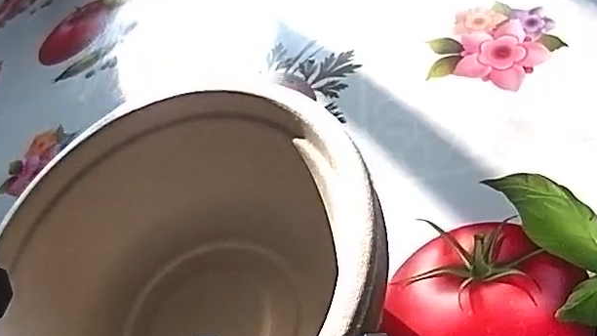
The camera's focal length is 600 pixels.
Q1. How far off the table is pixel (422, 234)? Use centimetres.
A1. ~0.0 centimeters

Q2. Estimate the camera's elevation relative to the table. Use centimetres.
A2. ~16.8 centimeters

